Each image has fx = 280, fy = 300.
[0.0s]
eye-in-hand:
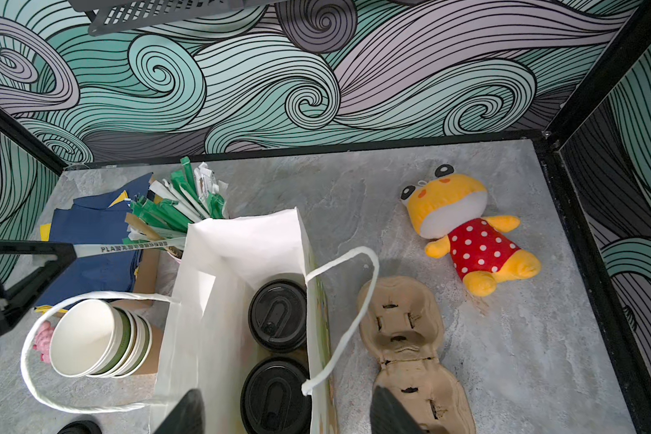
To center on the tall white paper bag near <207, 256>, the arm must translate left.
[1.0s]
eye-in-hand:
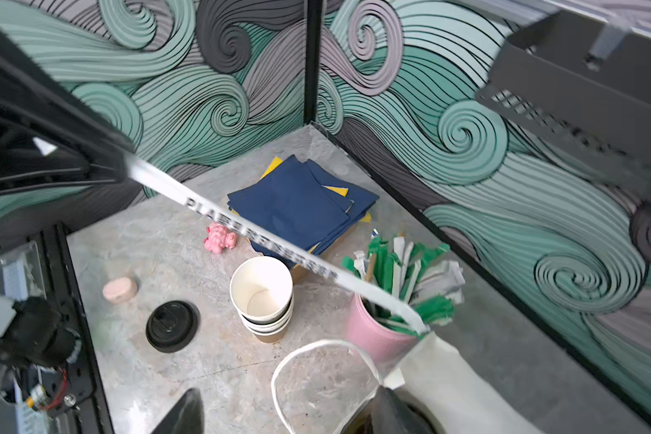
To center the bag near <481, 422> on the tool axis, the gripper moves 18.9 cm to the right and 17.8 cm down.
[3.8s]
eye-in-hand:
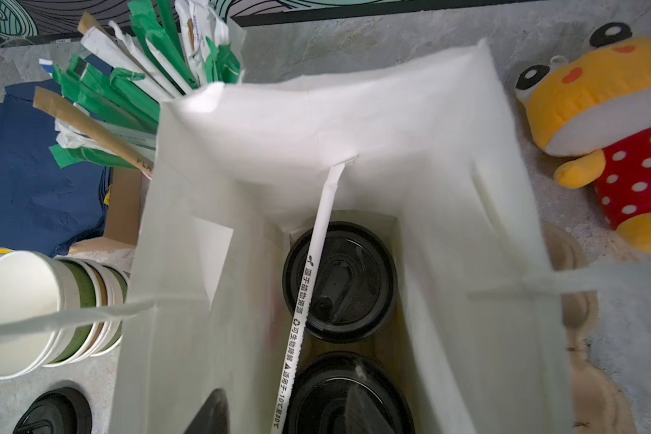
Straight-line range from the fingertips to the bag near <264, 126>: 9.7 cm.
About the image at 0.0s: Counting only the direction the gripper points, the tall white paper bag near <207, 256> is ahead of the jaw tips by 19.7 cm.
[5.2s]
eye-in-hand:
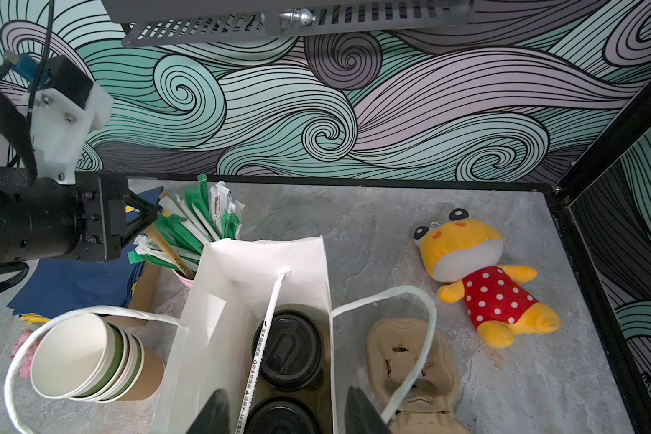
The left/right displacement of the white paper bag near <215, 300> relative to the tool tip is 6.3 cm to the left.
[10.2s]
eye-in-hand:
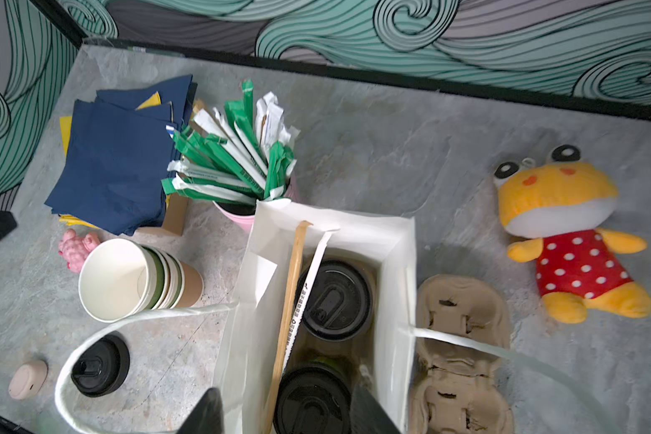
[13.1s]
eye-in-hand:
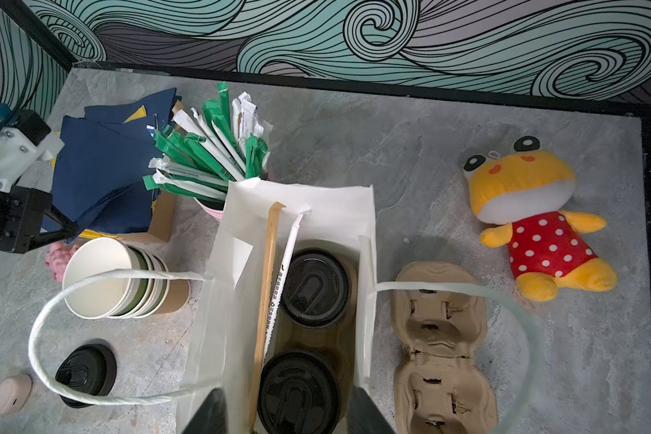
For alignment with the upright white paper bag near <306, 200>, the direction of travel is right.
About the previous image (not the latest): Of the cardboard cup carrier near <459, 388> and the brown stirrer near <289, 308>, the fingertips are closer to the brown stirrer.
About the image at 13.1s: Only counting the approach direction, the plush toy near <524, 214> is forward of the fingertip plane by 28.4 cm.
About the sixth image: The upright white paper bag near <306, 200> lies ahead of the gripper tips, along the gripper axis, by 15.1 cm.
